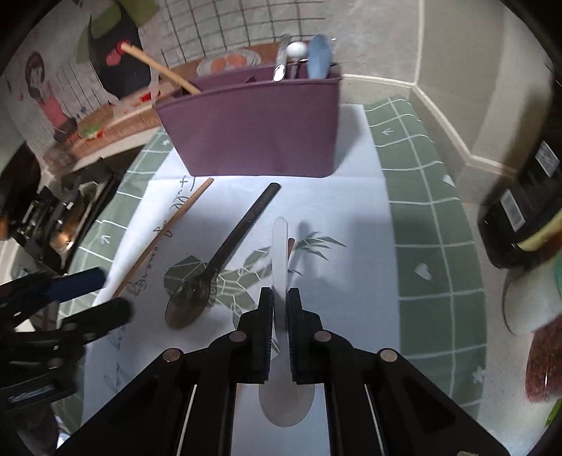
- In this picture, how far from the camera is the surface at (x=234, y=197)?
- The estimated depth of the surface at (x=234, y=197) from the camera is 21.9cm.
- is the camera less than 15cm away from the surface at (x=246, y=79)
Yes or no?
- no
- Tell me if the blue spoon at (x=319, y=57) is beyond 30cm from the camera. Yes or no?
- no
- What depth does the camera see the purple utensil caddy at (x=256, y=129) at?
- The range from the camera to the purple utensil caddy at (x=256, y=129) is 17.6cm.
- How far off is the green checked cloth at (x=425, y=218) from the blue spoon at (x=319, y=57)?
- The distance from the blue spoon at (x=319, y=57) to the green checked cloth at (x=425, y=218) is 18.6cm.
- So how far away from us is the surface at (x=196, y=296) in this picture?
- The camera sees the surface at (x=196, y=296) at a depth of 16.8cm.
